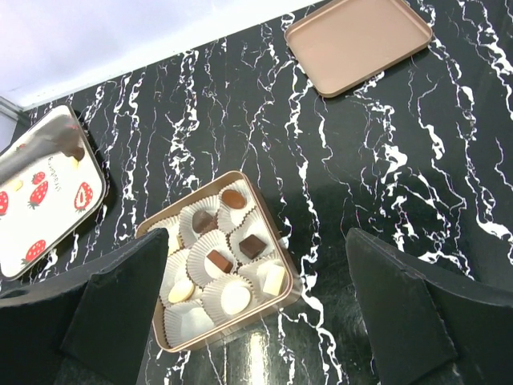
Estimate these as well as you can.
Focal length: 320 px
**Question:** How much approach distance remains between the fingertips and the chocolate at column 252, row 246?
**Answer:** 139 millimetres

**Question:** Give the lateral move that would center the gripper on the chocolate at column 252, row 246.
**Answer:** Left by 8 millimetres

